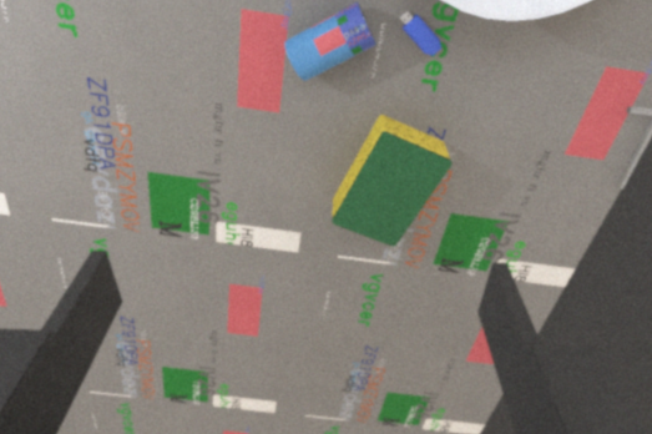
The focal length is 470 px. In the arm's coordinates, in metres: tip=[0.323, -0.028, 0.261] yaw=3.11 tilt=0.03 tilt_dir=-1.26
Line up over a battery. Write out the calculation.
Battery: pixel (330, 43)
Going straight down, the gripper lands at: (328, 29)
Gap right in the image ≈ 0.002 m
Gap up in the image ≈ -0.009 m
Image right, in the arm's axes = (cos(yaw), sin(yaw)) = (cos(3.11), sin(3.11)) = (-1.000, 0.032)
Image up, in the arm's axes = (-sin(yaw), cos(yaw)) = (-0.032, -1.000)
Move = gap right × image right + gap up × image up = 0.002 × (-1.000, 0.032) + (-0.009) × (-0.032, -1.000) = (-0.002, 0.009) m
New position = tip + move = (0.323, -0.028) + (-0.002, 0.009) = (0.321, -0.019) m
Distance to move = √((-0.002)² + 0.009²) = 0.009 m
Lined up before moving (within 0.02 m)? 0.009 < 0.02, so yes
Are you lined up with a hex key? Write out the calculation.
Hex key: pixel (643, 140)
Going straight down, the gripper lands at: (328, 29)
Gap right in the image ≈ 0.271 m
Gap up in the image ≈ -0.089 m
Image right, in the arm's axes = (cos(yaw), sin(yaw)) = (cos(3.11), sin(3.11)) = (-1.000, 0.032)
Image up, in the arm's axes = (-sin(yaw), cos(yaw)) = (-0.032, -1.000)
Move = gap right × image right + gap up × image up = 0.271 × (-1.000, 0.032) + (-0.089) × (-0.032, -1.000) = (-0.268, 0.098) m
New position = tip + move = (0.323, -0.028) + (-0.268, 0.098) = (0.055, 0.070) m
Distance to move = √((-0.268)² + 0.098²) = 0.285 m
Lined up (within 0.02 m)? 0.285 ≥ 0.02, so no
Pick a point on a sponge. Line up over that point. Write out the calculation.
Sponge: pixel (389, 181)
Going straight down, the gripper lands at: (328, 29)
Gap right in the image ≈ 0.055 m
Gap up in the image ≈ -0.119 m
Image right, in the arm's axes = (cos(yaw), sin(yaw)) = (cos(3.11), sin(3.11)) = (-1.000, 0.032)
Image up, in the arm's axes = (-sin(yaw), cos(yaw)) = (-0.032, -1.000)
Move = gap right × image right + gap up × image up = 0.055 × (-1.000, 0.032) + (-0.119) × (-0.032, -1.000) = (-0.051, 0.121) m
New position = tip + move = (0.323, -0.028) + (-0.051, 0.121) = (0.272, 0.093) m
Distance to move = √((-0.051)² + 0.121²) = 0.131 m
Lined up before moving (within 0.02 m)? 0.131 ≥ 0.02, so no
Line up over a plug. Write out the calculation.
Plug: pixel (420, 33)
Going straight down, the gripper lands at: (328, 29)
Gap right in the image ≈ 0.070 m
Gap up in the image ≈ -0.006 m
Image right, in the arm's axes = (cos(yaw), sin(yaw)) = (cos(3.11), sin(3.11)) = (-1.000, 0.032)
Image up, in the arm's axes = (-sin(yaw), cos(yaw)) = (-0.032, -1.000)
Move = gap right × image right + gap up × image up = 0.070 × (-1.000, 0.032) + (-0.006) × (-0.032, -1.000) = (-0.070, 0.008) m
New position = tip + move = (0.323, -0.028) + (-0.070, 0.008) = (0.253, -0.020) m
Distance to move = √((-0.070)² + 0.008²) = 0.070 m
Lined up before moving (within 0.02 m)? 0.070 ≥ 0.02, so no
